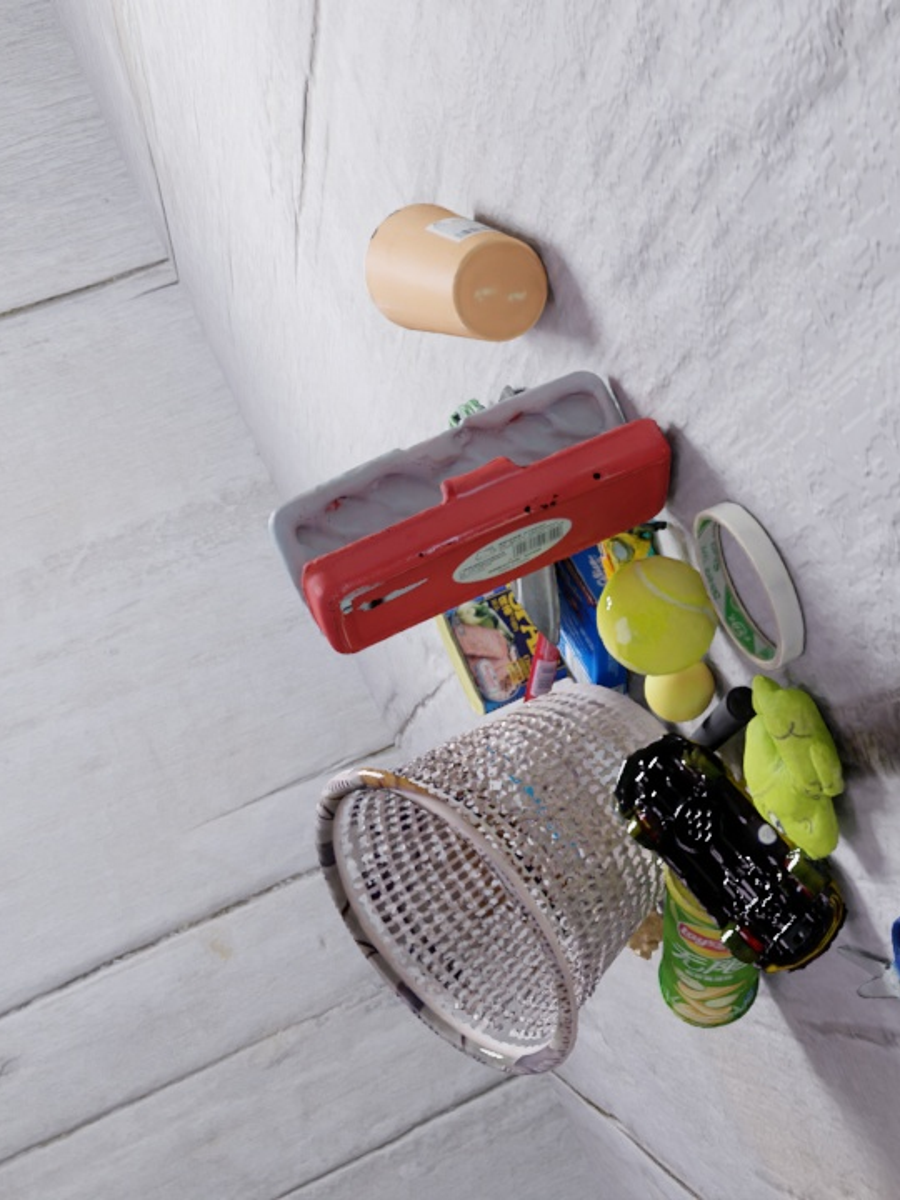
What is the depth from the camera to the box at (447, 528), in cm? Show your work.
Edges: (298, 589), (659, 425)
Physical size across the line of sight: about 20.9 cm
Apparent size = sqrt((659 - 298)^2 + (589 - 425)^2) = 397 px
Focal length: about 1530 px
Depth = focal length * physical size / apparent size = 1530 * 20.9 / 397 = 80.5 cm
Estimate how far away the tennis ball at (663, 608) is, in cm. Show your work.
Edges: (595, 615), (716, 616)
Physical size across the line of sight: about 6.5 cm
Apparent size = sqrt((716 - 595)^2 + (616 - 615)^2) = 121 px
Depth = focal length * physical size / apparent size = 1530 * 6.5 / 121 = 82.2 cm
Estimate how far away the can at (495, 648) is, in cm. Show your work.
Edges: (474, 599), (518, 701)
Physical size across the line of sight: about 8.8 cm
Apparent size = sqrt((518 - 474)^2 + (701 - 599)^2) = 111 px
Depth = focal length * physical size / apparent size = 1530 * 8.8 / 111 = 121.3 cm
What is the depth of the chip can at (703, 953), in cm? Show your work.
Edges: (664, 879), (759, 987)
Physical size across the line of sight: about 9.3 cm
Apparent size = sqrt((759 - 664)^2 + (987 - 879)^2) = 144 px
Depth = focal length * physical size / apparent size = 1530 * 9.3 / 144 = 98.8 cm
